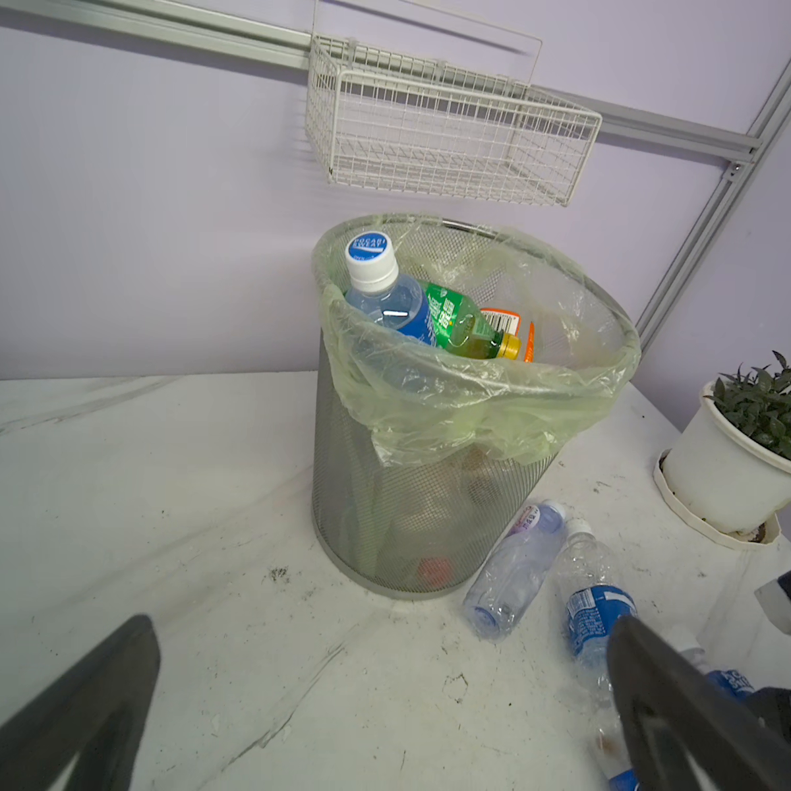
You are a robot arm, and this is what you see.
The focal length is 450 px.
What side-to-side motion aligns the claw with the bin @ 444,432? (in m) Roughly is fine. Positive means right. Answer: 0.04
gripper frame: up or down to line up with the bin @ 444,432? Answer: down
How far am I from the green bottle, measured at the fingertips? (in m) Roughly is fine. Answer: 0.31
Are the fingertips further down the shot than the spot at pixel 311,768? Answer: no
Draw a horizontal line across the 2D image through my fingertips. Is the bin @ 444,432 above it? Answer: yes
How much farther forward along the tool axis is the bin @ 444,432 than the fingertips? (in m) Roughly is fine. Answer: 0.17
